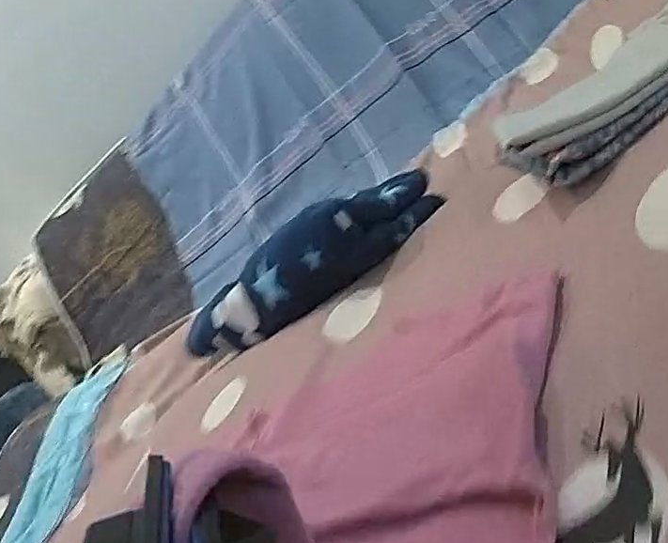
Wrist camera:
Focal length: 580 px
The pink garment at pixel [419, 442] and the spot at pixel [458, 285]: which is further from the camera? The spot at pixel [458, 285].
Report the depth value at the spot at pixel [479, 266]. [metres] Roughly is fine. 0.45 meters.
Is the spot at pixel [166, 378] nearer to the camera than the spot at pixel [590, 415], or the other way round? The spot at pixel [590, 415].
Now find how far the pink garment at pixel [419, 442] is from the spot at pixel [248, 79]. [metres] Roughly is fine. 1.08 meters.
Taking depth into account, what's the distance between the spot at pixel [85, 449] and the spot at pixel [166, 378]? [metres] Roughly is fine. 0.20 meters.
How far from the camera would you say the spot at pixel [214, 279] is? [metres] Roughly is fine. 1.31 meters.
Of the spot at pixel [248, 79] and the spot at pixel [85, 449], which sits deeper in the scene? The spot at pixel [248, 79].
